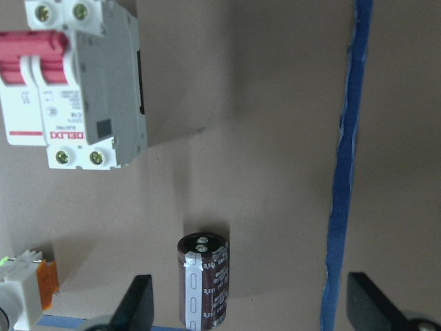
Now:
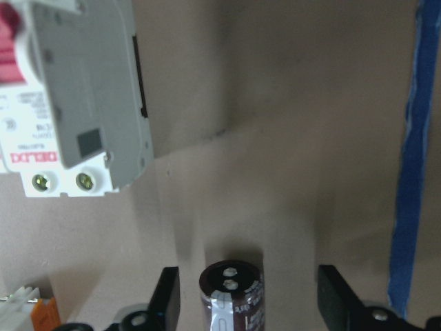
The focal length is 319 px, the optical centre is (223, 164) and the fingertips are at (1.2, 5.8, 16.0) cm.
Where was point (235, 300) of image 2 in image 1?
[204, 258]
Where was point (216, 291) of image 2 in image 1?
[189, 251]
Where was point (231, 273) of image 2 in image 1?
[203, 241]
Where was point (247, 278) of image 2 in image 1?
[215, 245]
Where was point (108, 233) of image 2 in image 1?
[105, 207]
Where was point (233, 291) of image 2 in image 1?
[203, 252]
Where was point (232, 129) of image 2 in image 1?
[210, 127]
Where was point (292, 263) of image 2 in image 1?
[252, 236]
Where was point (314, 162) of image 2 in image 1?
[272, 156]
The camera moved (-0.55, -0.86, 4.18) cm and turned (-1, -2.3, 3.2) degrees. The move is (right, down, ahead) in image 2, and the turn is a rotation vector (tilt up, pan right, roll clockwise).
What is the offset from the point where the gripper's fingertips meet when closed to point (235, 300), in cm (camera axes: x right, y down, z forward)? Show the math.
Same point in image 1: (204, 258)
Lens distortion: small
Without the rotation = (204, 258) rotated by (1, 2.3, -3.2) degrees = (222, 252)
Shift in y = 252 - 300 = -48 px
Pixels from centre = 252 - 164 = 88 px
Depth = (focal length × move down - pixels from centre × move ahead) / shift = (319 × (-0.86) - 88 × 4.18) / (-48) = (-274.34 - 367.84) / (-48) = -642.18 / (-48) = 13.4 cm
Right of the camera = (x - centre x) × depth / focal length = (235 - 223) × 13.4 / 319 = 0.5 cm
Down from the camera = (y - centre y) × depth / focal length = (300 - 164) × 13.4 / 319 = 5.7 cm
Offset = (right, down, depth) - fingertips = (0.5, 5.7, 13.4) - (1.2, 5.8, 16.0) = (-0.7, -0.1, -2.6) cm
Between the fingers? maybe
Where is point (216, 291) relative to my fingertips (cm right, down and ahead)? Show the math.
Same point in image 1: (189, 251)
Lens distortion: small
Without the rotation = (189, 251) rotated by (1, 2.3, -3.2) degrees = (207, 246)
Shift in y = 246 - 291 = -45 px
Pixels from centre = 246 - 164 = 82 px
Depth = (focal length × move down - pixels from centre × move ahead) / shift = (319 × (-0.86) - 82 × 4.18) / (-45) = (-274.34 - 342.76) / (-45) = -617.1 / (-45) = 13.7 cm
Right of the camera = (x - centre x) × depth / focal length = (216 - 223) × 13.7 / 319 = -0.3 cm
Down from the camera = (y - centre y) × depth / focal length = (291 - 164) × 13.7 / 319 = 5.5 cm
Offset = (right, down, depth) - fingertips = (-0.3, 5.5, 13.7) - (1.2, 5.8, 16.0) = (-1.5, -0.3, -2.3) cm
Between the fingers? yes
